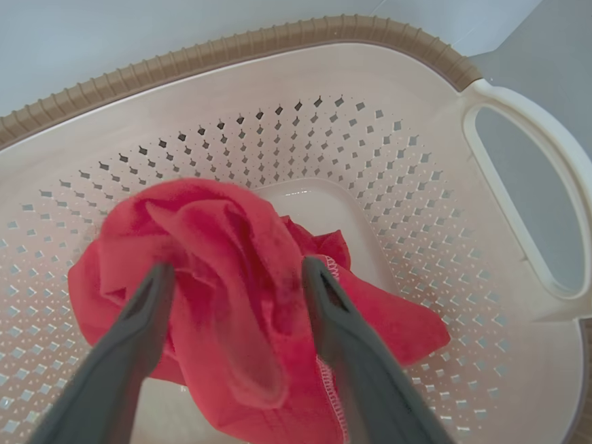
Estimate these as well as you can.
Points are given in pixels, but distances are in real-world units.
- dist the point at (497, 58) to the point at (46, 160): 37.2 cm
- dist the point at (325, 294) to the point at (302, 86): 11.3 cm
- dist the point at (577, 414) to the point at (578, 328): 3.3 cm
